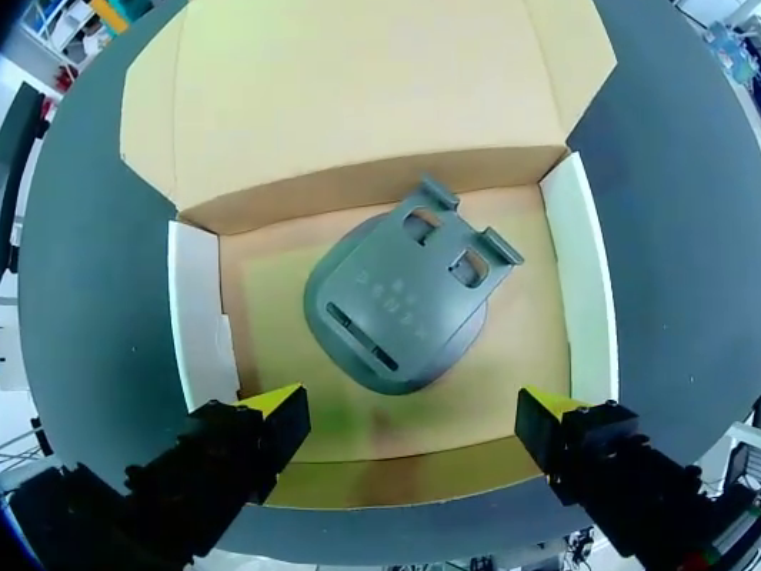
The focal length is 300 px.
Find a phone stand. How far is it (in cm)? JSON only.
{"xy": [400, 306], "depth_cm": 12.6}
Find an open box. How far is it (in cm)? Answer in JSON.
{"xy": [583, 276], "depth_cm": 12.3}
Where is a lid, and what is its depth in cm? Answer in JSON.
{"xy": [370, 76], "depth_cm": 9.9}
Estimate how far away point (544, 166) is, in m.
0.129
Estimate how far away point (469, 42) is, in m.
0.097
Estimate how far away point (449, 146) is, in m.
0.110
